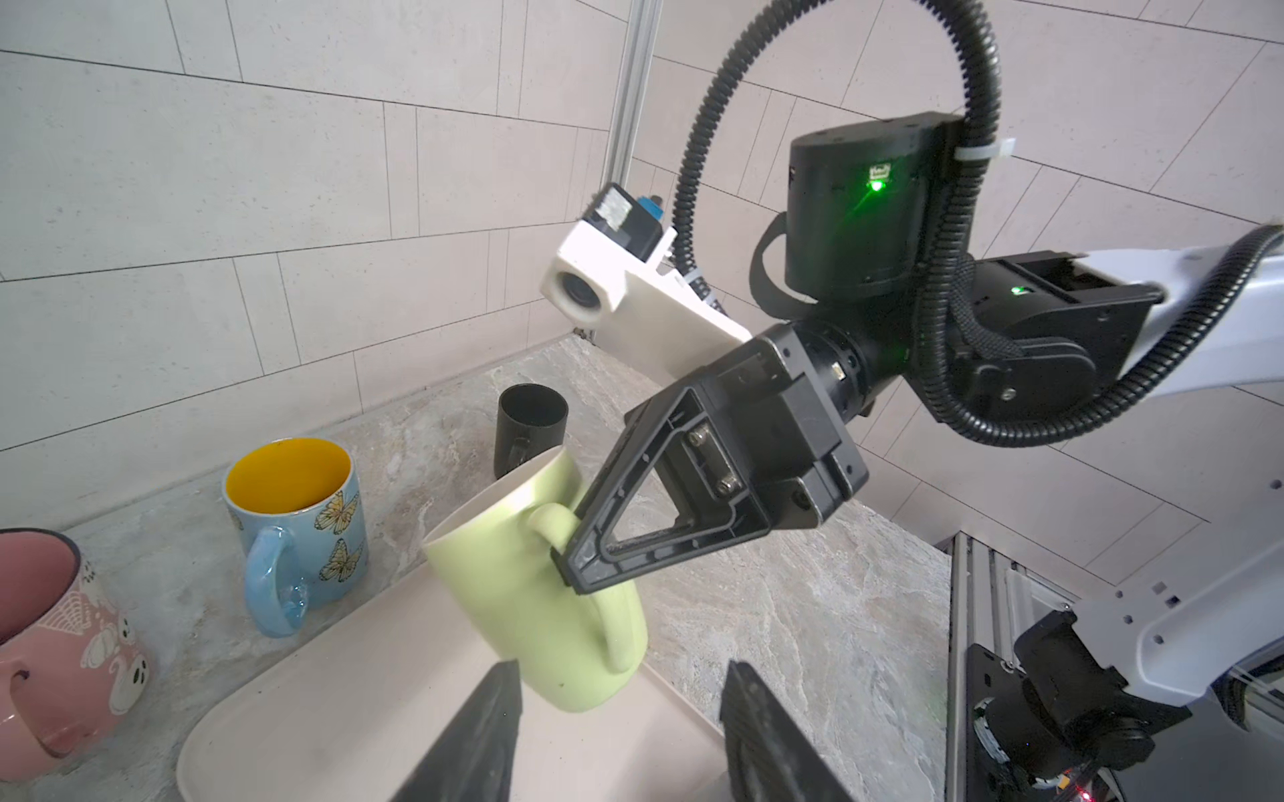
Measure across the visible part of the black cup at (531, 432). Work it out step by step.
True size ~ 7.5 cm
Edge pixels: (497, 429), (564, 435)
Size in pixels = sqrt((564 - 497)**2 + (435 - 429)**2) = 67 px
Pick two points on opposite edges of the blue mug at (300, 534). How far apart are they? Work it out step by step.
True size ~ 13.2 cm
Edge pixels: (280, 440), (315, 604)
Size in pixels = sqrt((315 - 280)**2 + (604 - 440)**2) = 168 px
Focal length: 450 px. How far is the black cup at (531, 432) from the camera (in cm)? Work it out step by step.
Distance = focal length * true size / size in pixels = 450 * 7.5 / 67 = 50.4 cm
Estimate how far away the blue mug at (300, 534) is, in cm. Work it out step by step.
Distance = focal length * true size / size in pixels = 450 * 13.2 / 168 = 35.4 cm
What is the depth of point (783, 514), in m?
0.170
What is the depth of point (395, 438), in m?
0.566
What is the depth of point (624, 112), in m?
0.732
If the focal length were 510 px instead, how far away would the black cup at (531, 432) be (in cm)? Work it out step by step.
Distance = focal length * true size / size in pixels = 510 * 7.5 / 67 = 57.1 cm
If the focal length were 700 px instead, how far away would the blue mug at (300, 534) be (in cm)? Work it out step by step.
Distance = focal length * true size / size in pixels = 700 * 13.2 / 168 = 55.0 cm
